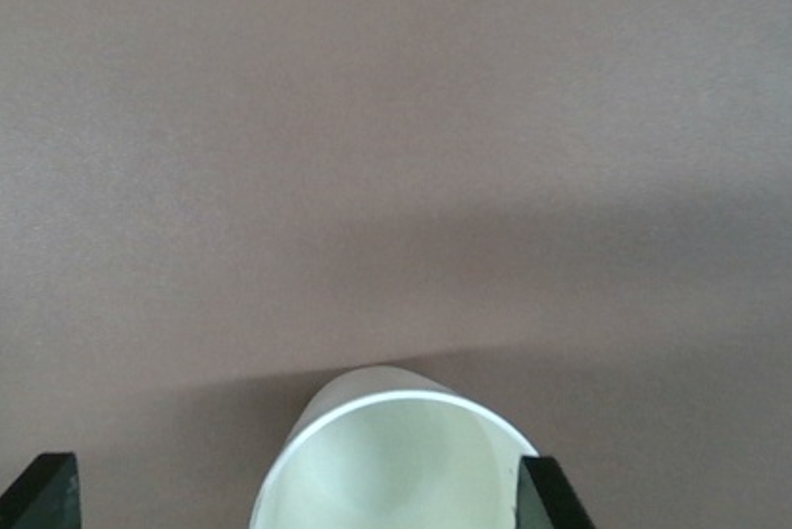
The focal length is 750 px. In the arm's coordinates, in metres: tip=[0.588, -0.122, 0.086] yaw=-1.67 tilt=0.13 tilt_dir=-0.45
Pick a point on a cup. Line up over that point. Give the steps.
Cup: at (379, 491)
Where the gripper would land: (303, 403)
Gap right in the image ≈ 0.026 m
Gap up in the image ≈ -0.031 m
Image right, in the arm's axes = (cos(yaw), sin(yaw)) = (cos(-1.67), sin(-1.67)) = (-0.099, -0.995)
Image up, in the arm's axes = (-sin(yaw), cos(yaw)) = (0.995, -0.099)
Move = gap right × image right + gap up × image up = 0.026 × (-0.099, -0.995) + (-0.031) × (0.995, -0.099) = (-0.033, -0.023) m
Goal = tip + move = (0.588, -0.122) + (-0.033, -0.023) = (0.555, -0.145) m
Distance to move = √((-0.033)² + (-0.023)²) = 0.040 m
Lined up before moving (within 0.02 m)? 0.040 ≥ 0.02, so no
